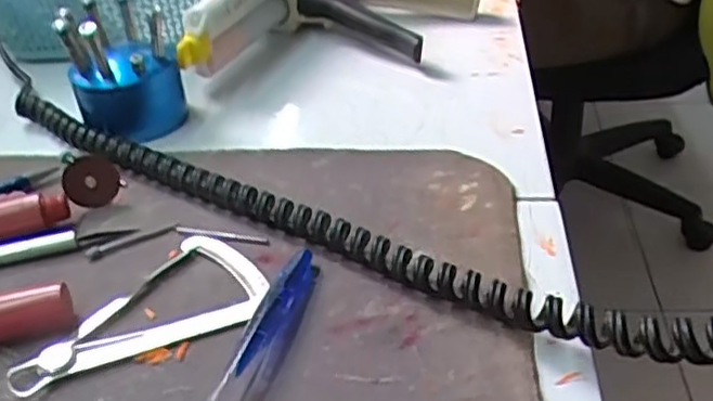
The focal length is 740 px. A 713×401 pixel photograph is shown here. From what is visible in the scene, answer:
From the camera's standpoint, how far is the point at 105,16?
0.414m

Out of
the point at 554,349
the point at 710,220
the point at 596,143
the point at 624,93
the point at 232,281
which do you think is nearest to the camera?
the point at 554,349

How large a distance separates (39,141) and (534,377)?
0.308 metres

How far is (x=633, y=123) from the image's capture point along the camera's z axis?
1587 millimetres

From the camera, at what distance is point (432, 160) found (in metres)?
0.360

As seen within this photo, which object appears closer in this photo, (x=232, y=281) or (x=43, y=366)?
(x=43, y=366)

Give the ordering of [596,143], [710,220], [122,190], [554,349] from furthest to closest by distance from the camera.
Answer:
[596,143]
[710,220]
[122,190]
[554,349]

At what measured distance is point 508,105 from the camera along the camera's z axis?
1.382ft

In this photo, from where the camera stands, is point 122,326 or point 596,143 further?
point 596,143

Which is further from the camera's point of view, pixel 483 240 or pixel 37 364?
pixel 483 240

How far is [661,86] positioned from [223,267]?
1.050 m

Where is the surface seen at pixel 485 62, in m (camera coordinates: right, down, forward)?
(0.080, -0.085, 0.454)

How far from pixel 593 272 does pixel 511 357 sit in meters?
1.167

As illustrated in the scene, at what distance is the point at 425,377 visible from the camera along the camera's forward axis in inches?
9.86

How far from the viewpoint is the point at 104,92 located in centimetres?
39.5

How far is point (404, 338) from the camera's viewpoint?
26.7 cm

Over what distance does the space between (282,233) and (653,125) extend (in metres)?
1.487

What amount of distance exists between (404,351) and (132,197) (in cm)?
16.9

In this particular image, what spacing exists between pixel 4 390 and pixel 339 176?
0.546 feet

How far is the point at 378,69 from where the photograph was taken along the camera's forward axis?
47.2 centimetres

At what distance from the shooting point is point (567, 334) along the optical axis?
254mm

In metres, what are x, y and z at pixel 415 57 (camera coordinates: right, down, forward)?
(0.036, -0.087, 0.450)

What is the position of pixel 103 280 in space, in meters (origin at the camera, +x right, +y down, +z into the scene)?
(-0.106, 0.033, 0.310)
